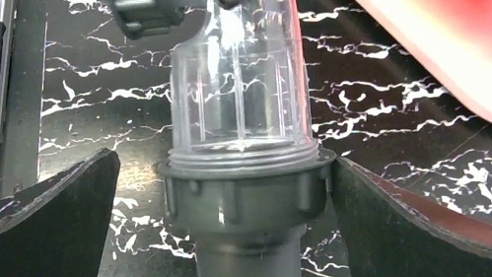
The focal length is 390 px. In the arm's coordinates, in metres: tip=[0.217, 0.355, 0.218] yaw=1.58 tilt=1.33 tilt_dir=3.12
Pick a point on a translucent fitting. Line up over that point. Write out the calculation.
Translucent fitting: pixel (240, 94)
Spot straight below the gripper: (218, 163)
Offset right in the picture ~ 0.003 m
Offset up in the picture ~ 0.014 m
Picture right, in the arm's axes = (cos(yaw), sin(yaw)) = (cos(1.58), sin(1.58)) = (-0.009, 1.000)
Picture up, in the arm's axes = (-sin(yaw), cos(yaw)) = (-1.000, -0.009)
Move = offset right * picture right + offset up * picture up = 0.003 * (-0.009, 1.000) + 0.014 * (-1.000, -0.009) = (-0.014, 0.003) m
Goal = tip + move = (0.217, 0.355) + (-0.014, 0.003) = (0.203, 0.358) m
Distance to move = sqrt((-0.014)**2 + 0.003**2) = 0.014 m
Already lined up (within 0.02 m)? 0.014 < 0.02, so yes
